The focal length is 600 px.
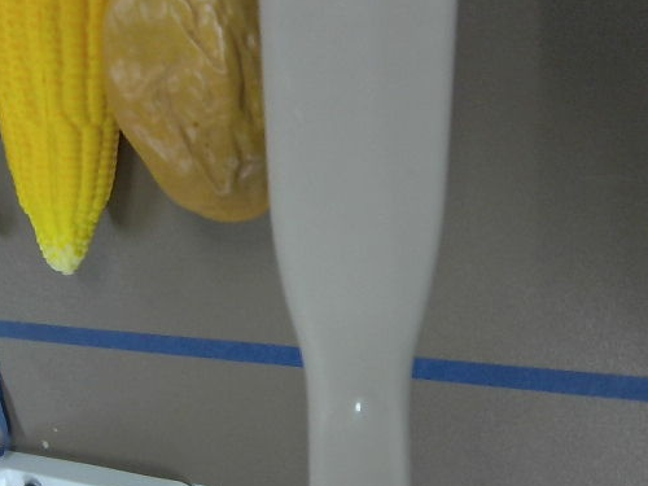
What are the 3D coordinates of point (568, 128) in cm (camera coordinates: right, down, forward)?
(8.1, -3.8, 20.1)

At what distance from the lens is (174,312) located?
0.901ft

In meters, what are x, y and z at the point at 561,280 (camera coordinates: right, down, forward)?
(0.085, 0.014, 0.218)

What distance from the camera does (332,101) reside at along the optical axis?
0.342 feet

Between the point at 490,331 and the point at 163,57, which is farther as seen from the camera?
the point at 490,331

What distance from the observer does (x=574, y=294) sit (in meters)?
0.218

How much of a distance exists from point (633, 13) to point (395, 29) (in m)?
0.123

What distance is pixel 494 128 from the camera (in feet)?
0.683

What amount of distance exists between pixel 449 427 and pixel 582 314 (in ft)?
0.238

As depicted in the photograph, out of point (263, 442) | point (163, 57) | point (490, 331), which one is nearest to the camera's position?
point (163, 57)

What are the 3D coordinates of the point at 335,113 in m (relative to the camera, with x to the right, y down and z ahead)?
(0.002, -0.023, 0.104)

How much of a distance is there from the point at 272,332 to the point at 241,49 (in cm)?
12.8

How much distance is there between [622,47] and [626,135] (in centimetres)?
2.8

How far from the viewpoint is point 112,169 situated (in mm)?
238

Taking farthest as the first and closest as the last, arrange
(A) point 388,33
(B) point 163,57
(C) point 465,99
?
1. (C) point 465,99
2. (B) point 163,57
3. (A) point 388,33

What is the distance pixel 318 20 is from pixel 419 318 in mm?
58

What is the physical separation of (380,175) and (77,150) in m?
0.156

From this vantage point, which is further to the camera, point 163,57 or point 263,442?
point 263,442

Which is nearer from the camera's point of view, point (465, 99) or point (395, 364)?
point (395, 364)

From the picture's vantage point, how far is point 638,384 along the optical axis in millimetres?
221

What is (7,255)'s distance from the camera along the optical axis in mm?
295

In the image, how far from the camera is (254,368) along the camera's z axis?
0.271 metres

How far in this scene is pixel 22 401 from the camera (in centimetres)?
32.5
